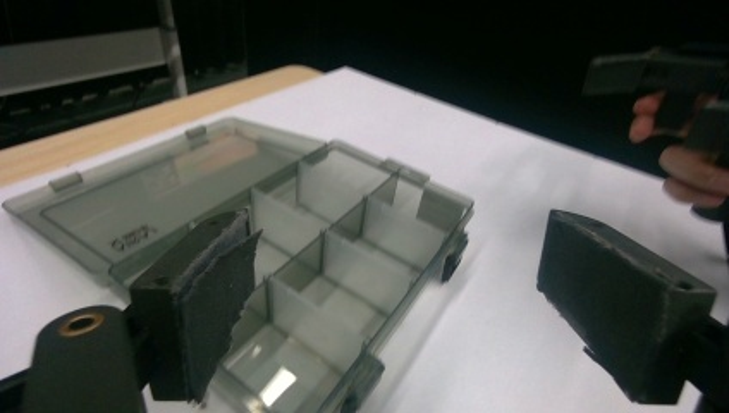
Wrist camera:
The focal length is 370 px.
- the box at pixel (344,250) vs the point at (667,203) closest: The box at pixel (344,250)
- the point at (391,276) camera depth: 218mm
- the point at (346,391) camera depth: 162mm
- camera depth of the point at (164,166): 326mm
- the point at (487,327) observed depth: 241mm
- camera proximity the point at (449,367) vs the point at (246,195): The point at (449,367)
